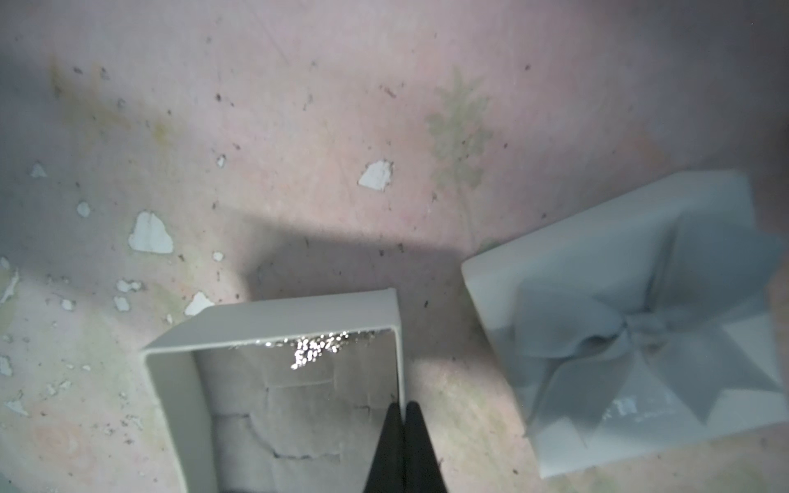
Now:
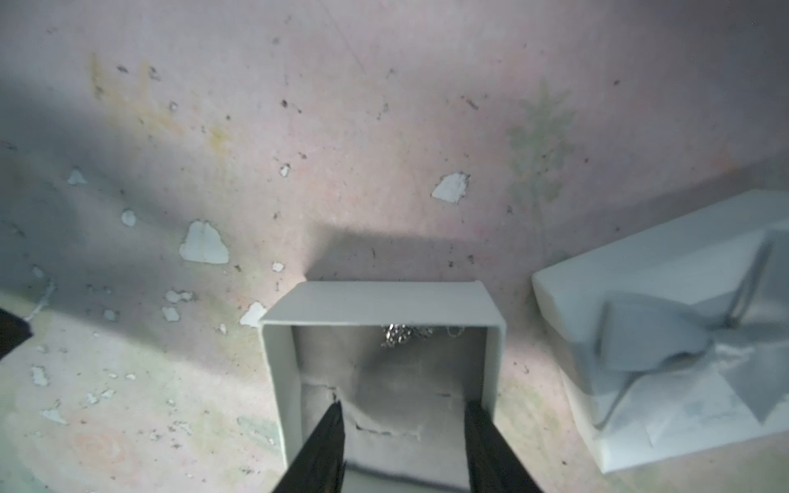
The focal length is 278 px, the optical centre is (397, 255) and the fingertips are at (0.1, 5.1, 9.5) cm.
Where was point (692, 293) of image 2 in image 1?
[606, 275]
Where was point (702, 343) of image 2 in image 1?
[616, 326]
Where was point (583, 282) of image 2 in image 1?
[500, 268]
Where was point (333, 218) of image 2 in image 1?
[267, 207]
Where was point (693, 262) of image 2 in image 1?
[604, 243]
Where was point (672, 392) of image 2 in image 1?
[596, 383]
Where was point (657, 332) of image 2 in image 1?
[568, 315]
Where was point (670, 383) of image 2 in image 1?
[591, 371]
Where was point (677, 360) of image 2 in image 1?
[592, 345]
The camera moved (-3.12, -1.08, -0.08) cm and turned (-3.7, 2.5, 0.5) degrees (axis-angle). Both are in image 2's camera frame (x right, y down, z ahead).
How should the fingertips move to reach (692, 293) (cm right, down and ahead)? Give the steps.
Same point in image 1: (606, 275)
Lens distortion: small
Without the rotation = (606, 275) rotated by (3.7, -2.5, -0.5) degrees = (587, 255)
Shift in x = 587 − 692 = -105 px
Pixels from centre = 587 − 397 = 190 px
Depth = (focal length × move right − pixels from centre × move ahead) / shift = (278 × (-3.12) − 190 × (-0.08)) / (-105) = (-867.36 − (-15.2)) / (-105) = -852.16 / (-105) = 8.1 cm
Right of the camera = (x − centre x) × depth / focal length = (692 − 397) × 8.1 / 278 = 8.6 cm
Down from the camera = (y − centre y) × depth / focal length = (293 − 255) × 8.1 / 278 = 1.1 cm
From the fingertips = (right, down, depth) − fingertips = (8.6, 1.1, 8.1) − (0.1, 5.1, 9.5) = (8.5, -4.0, -1.4) cm
Between the fingers? no
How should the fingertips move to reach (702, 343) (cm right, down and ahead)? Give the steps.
Same point in image 1: (616, 326)
Lens distortion: small
Without the rotation = (616, 326) rotated by (3.7, -2.5, -0.5) degrees = (595, 303)
Shift in x = 595 − 702 = -107 px
Pixels from centre = 595 − 397 = 198 px
Depth = (focal length × move right − pixels from centre × move ahead) / shift = (278 × (-3.12) − 198 × (-0.08)) / (-107) = (-867.36 − (-15.84)) / (-107) = -851.52 / (-107) = 8.0 cm
Right of the camera ≈ 8.9 cm
Down from the camera ≈ 2.3 cm
From the fingertips = (right, down, depth) − fingertips = (8.9, 2.3, 8.0) − (0.1, 5.1, 9.5) = (8.8, -2.8, -1.5) cm
Between the fingers? no
